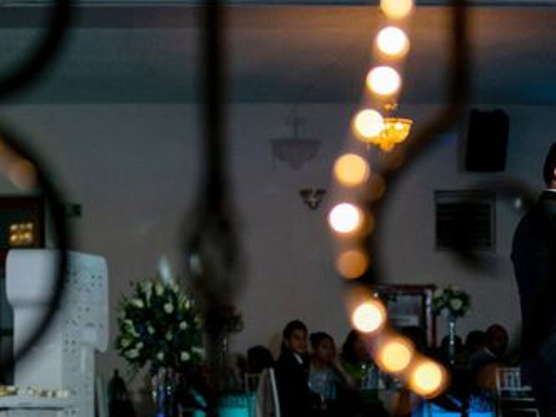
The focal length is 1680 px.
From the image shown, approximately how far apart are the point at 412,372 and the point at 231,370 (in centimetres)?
1296

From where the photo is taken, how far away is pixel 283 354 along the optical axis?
10889 mm

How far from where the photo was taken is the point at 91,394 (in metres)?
8.76

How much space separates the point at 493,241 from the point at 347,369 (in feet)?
12.5

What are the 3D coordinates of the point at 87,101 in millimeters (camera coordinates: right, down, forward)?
(-1662, -937, 14771)

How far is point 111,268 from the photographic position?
14762 millimetres

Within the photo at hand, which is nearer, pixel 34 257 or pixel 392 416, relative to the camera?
pixel 34 257

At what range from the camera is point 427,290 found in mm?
14999

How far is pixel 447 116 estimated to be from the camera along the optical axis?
3.30 ft

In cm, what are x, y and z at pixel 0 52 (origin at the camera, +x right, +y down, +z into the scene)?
(-203, -114, 1241)

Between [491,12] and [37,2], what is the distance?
3.13 m

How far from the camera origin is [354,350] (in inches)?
462

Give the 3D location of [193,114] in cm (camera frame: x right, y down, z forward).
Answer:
(-76, -84, 1509)

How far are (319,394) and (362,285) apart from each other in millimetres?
10542

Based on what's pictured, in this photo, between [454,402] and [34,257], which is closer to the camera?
[34,257]

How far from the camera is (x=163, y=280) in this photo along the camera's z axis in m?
14.3

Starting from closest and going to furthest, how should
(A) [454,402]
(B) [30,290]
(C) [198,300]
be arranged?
1. (C) [198,300]
2. (B) [30,290]
3. (A) [454,402]

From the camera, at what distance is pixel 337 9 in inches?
428

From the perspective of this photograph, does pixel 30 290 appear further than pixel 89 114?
No

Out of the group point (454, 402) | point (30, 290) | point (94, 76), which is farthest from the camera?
point (94, 76)

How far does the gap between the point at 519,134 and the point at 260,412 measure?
16.1 ft

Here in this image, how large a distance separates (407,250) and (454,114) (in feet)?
46.2

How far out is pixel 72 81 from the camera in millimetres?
13796
